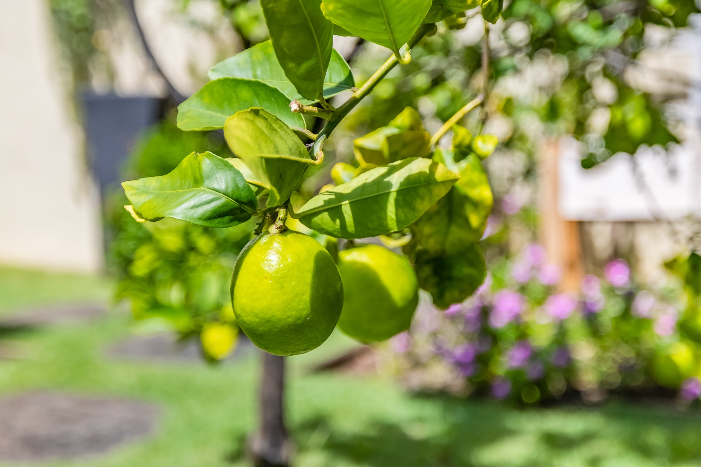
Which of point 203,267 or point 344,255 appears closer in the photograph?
point 344,255

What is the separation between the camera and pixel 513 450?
2693mm

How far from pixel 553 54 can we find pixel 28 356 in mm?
4112

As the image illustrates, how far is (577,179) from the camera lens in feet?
12.7

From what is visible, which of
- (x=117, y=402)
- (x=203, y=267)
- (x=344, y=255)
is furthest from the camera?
(x=117, y=402)

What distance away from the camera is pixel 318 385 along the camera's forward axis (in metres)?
3.63

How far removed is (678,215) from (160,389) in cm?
319

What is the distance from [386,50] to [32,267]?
22.9 ft

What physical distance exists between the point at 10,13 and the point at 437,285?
8775mm

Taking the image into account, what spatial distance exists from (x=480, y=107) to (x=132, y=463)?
8.05 feet

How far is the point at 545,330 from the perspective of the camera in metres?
3.53

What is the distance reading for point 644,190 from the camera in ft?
3.83

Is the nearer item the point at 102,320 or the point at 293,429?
the point at 293,429

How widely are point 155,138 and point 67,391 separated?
218 centimetres

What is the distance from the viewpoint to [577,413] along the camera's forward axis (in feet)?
10.6

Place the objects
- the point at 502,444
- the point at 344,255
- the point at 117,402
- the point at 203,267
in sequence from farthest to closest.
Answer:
1. the point at 117,402
2. the point at 502,444
3. the point at 203,267
4. the point at 344,255

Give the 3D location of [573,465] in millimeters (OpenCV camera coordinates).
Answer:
(924, 960, 2496)

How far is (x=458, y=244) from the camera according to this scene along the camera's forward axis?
528 mm

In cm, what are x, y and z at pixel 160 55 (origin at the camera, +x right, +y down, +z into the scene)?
(-213, -200, 675)

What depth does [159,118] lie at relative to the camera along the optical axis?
23.8ft

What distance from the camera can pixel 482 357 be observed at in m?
3.45

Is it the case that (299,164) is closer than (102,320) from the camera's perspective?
Yes

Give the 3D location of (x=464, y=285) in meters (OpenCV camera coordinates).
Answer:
(0.10, 0.05, 0.55)
